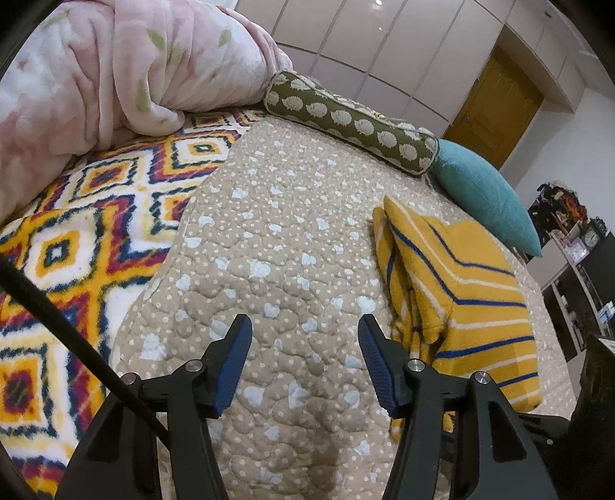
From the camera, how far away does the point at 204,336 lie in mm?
132

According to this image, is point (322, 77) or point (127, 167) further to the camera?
point (322, 77)

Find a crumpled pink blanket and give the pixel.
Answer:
(127, 69)

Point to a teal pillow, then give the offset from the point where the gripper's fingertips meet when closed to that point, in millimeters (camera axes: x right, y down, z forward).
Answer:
(484, 192), offset (418, -187, 291)

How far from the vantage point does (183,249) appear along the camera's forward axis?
6.48 inches

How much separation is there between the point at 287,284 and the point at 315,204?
12.8cm

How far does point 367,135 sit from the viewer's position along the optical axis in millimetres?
436

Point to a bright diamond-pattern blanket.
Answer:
(77, 239)

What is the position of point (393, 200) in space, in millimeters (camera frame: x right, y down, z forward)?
(98, -65, 247)

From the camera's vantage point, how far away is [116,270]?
13.4 centimetres

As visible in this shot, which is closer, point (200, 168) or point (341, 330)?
point (341, 330)

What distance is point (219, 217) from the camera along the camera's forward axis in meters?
0.200

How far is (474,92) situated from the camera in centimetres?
167.6

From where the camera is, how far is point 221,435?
0.096 meters

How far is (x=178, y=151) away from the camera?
26.0 centimetres

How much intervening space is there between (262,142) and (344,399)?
1.178ft

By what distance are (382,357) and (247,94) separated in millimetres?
512

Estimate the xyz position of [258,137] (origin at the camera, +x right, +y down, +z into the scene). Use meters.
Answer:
(-0.078, -0.201, 0.352)

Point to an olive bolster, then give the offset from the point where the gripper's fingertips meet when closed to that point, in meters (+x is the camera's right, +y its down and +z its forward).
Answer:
(354, 115), offset (0.101, -0.330, 0.291)

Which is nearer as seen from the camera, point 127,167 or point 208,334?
point 208,334

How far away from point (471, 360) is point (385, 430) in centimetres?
8.8
